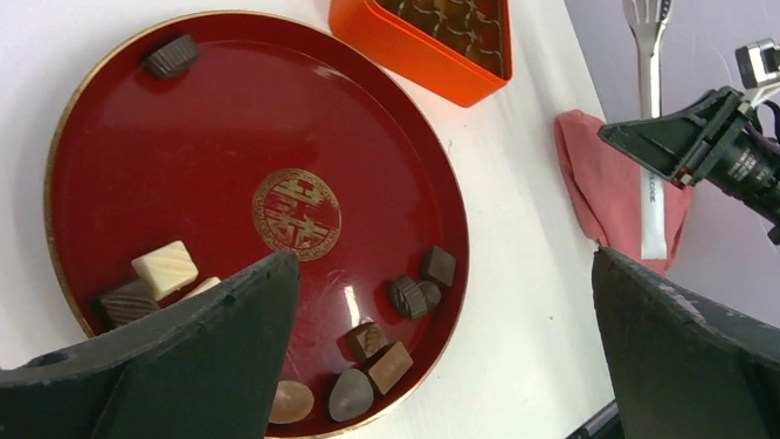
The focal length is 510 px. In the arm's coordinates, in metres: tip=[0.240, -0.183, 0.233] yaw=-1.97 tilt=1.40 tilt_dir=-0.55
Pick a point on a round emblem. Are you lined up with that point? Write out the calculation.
Round emblem: at (295, 203)
Spot straight below the gripper: (200, 352)
Error right in the picture: about 0.043 m
Error up in the picture: about 0.109 m
Picture right, in the arm's axes = (cos(yaw), sin(yaw)) = (cos(-1.97), sin(-1.97)) = (-0.389, -0.921)
Picture up, in the arm's axes = (-sin(yaw), cos(yaw)) = (0.921, -0.389)
Move = error right * picture right + error up * picture up = 0.043 * (-0.389, -0.921) + 0.109 * (0.921, -0.389) = (0.084, -0.082) m
New position = tip + move = (0.240, -0.183) + (0.084, -0.082) = (0.324, -0.265) m
Length of the move = sqrt(0.084^2 + (-0.082)^2) = 0.117 m
Lined up (within 0.02 m)? 0.117 >= 0.02, so no
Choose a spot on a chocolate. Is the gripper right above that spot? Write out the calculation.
Chocolate: at (392, 367)
Spot straight below the gripper: (200, 352)
Error right in the picture: about 0.127 m
Error up in the picture: about 0.002 m
Picture right, in the arm's axes = (cos(yaw), sin(yaw)) = (cos(-1.97), sin(-1.97)) = (-0.389, -0.921)
Picture up, in the arm's axes = (-sin(yaw), cos(yaw)) = (0.921, -0.389)
Move = error right * picture right + error up * picture up = 0.127 * (-0.389, -0.921) + 0.002 * (0.921, -0.389) = (-0.048, -0.118) m
New position = tip + move = (0.240, -0.183) + (-0.048, -0.118) = (0.192, -0.301) m
Length of the move = sqrt((-0.048)^2 + (-0.118)^2) = 0.127 m
Lined up (within 0.02 m)? 0.127 >= 0.02, so no
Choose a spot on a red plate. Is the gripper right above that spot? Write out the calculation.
Red plate: at (257, 156)
Spot straight below the gripper: (200, 352)
Error right in the picture: about 0.010 m
Error up in the picture: about 0.136 m
Picture right, in the arm's axes = (cos(yaw), sin(yaw)) = (cos(-1.97), sin(-1.97)) = (-0.389, -0.921)
Picture up, in the arm's axes = (-sin(yaw), cos(yaw)) = (0.921, -0.389)
Move = error right * picture right + error up * picture up = 0.010 * (-0.389, -0.921) + 0.136 * (0.921, -0.389) = (0.121, -0.062) m
New position = tip + move = (0.240, -0.183) + (0.121, -0.062) = (0.361, -0.245) m
Length of the move = sqrt(0.121^2 + (-0.062)^2) = 0.136 m
Lined up (within 0.02 m)? 0.136 >= 0.02, so no
